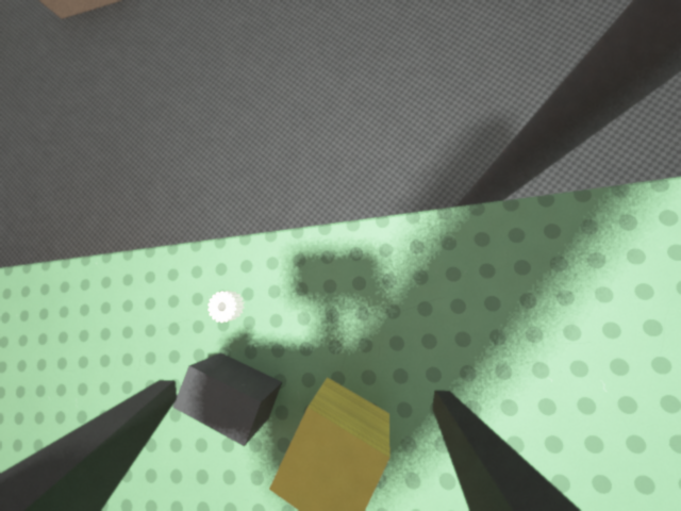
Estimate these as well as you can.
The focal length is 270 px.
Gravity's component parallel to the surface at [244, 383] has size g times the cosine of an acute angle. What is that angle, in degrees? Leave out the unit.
0
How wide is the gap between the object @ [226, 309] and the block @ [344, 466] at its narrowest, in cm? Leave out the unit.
9.0
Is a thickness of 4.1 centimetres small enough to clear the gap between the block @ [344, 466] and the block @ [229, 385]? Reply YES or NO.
NO
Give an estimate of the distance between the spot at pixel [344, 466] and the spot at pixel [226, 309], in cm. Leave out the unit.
14.8
